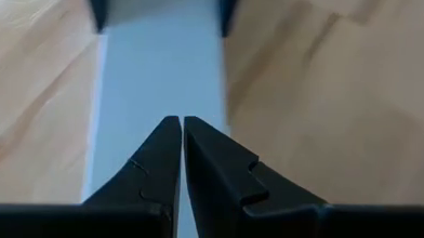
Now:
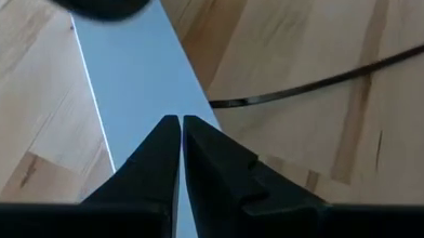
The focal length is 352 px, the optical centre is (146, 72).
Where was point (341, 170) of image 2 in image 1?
[359, 13]
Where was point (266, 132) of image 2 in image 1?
out of view
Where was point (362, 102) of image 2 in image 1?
out of view
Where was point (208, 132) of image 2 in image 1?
on the gripper
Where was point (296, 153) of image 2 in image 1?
out of view
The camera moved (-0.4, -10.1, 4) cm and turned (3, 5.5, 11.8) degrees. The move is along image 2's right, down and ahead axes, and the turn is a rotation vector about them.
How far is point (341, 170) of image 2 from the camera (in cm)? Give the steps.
In image 1: (359, 13)
Lens distortion: small
Corrected for the turn = (359, 13) rotated by (-3, -5.5, -11.8) degrees = (300, -2)
Parallax in y = -2 − 170 = -172 px
Pixels from centre = -2 − 72 = -74 px
Depth = (focal length × move down − pixels from centre × move ahead) ÷ parallax = (352 × (-10.1) − (-74) × 4) ÷ (-172) = (-3555.2 − (-296)) ÷ (-172) = -3259.2 ÷ (-172) = 18.9 cm
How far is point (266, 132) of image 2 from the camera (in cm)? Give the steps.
In image 1: out of view, so can't triangulate
Depth by eye ≈ 20.3 cm
